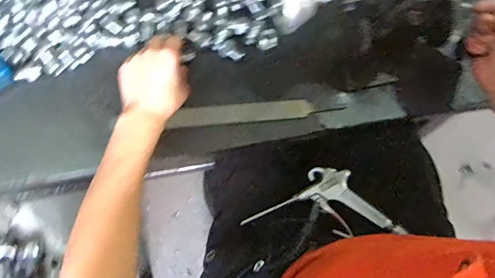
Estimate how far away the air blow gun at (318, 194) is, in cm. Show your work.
Endpoints: (255, 214), (407, 232)
True size ≈ 22.1 cm
Apparent size = √((407 − 255)² + (232 − 214)²) = 153 px
Focal length ≈ 420 px
Depth = focal length × true size ÷ apparent size = 420 × 22.1 ÷ 153 = 60.7 cm
